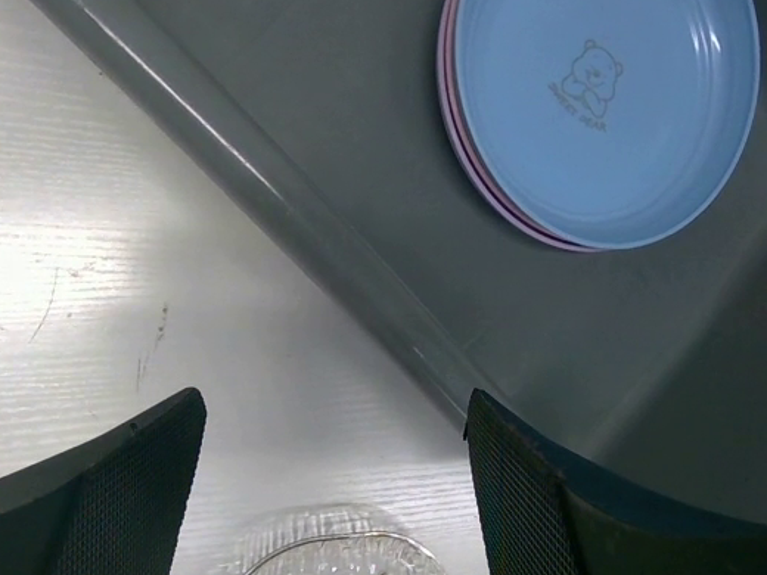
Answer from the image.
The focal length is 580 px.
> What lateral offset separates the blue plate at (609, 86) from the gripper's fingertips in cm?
15.1 centimetres right
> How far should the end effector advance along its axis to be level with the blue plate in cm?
Roughly 24.1 centimetres
